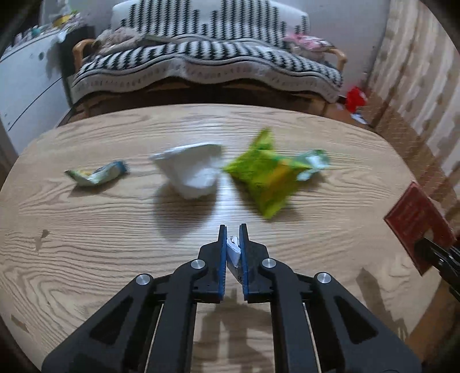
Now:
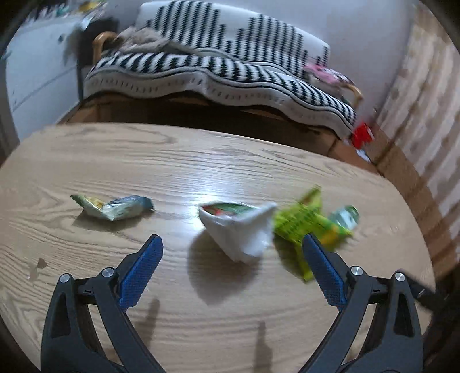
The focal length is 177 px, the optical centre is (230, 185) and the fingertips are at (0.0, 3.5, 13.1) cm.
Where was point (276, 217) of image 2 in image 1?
[236, 161]
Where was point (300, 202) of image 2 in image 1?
[252, 144]
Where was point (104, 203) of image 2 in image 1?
[91, 173]
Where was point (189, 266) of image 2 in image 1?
[154, 210]
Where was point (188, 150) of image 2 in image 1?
[162, 122]
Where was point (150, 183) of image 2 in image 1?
[129, 152]
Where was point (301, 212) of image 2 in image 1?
[251, 151]
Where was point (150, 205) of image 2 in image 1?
[125, 167]
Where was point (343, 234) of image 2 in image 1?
[296, 167]
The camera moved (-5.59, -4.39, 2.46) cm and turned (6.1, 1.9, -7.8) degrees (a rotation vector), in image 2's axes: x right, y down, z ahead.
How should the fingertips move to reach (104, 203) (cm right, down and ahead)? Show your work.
Same point in image 1: (91, 173)
Lens distortion: too large to triangulate
Depth ≈ 16.6 cm
Right of the camera ≈ -14.7 cm
Down from the camera ≈ 2.1 cm
From the fingertips = (right, down, depth) − fingertips = (-14.7, 2.1, 16.6) − (0.0, 3.5, 13.1) = (-14.7, -1.4, 3.5) cm
Between the fingers? no
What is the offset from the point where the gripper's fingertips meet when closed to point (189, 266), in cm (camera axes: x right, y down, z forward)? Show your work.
Same point in image 1: (154, 210)
Lens distortion: too large to triangulate
Depth ≈ 15.9 cm
Right of the camera ≈ -4.1 cm
Down from the camera ≈ 8.1 cm
From the fingertips = (right, down, depth) − fingertips = (-4.1, 8.1, 15.9) − (0.0, 3.5, 13.1) = (-4.1, 4.6, 2.8) cm
Between the fingers? no
